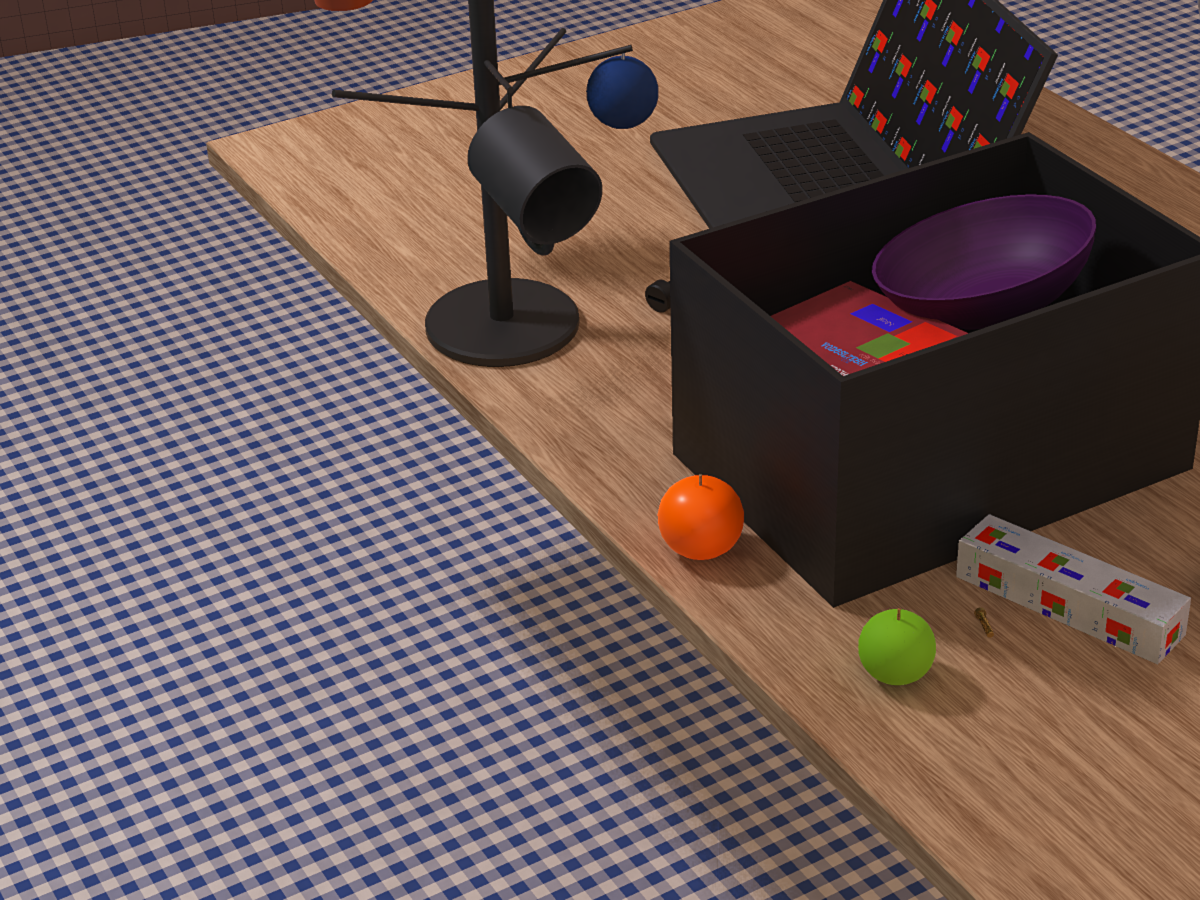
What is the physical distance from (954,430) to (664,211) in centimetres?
68.1

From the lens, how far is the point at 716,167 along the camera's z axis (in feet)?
8.078

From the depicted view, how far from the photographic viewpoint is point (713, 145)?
250.6 centimetres

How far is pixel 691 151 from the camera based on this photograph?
249.5cm

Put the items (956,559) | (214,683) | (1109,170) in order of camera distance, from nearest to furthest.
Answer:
(956,559) < (1109,170) < (214,683)

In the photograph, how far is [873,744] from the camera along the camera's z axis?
5.594 ft

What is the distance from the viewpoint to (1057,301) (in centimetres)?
208.1

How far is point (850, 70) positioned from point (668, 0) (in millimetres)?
2225

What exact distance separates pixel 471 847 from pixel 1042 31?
2.567 meters

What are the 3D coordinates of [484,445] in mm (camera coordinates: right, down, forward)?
(-178, -7, 3463)

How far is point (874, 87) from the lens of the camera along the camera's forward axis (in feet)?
8.263

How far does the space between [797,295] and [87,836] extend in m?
1.283

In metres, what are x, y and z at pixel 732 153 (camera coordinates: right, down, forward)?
(0.147, -0.328, 2.488)

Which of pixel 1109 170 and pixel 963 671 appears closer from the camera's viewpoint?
pixel 963 671

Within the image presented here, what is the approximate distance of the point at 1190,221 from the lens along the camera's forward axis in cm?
235.4

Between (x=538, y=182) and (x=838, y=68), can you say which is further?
(x=838, y=68)

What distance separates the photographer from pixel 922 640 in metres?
1.732
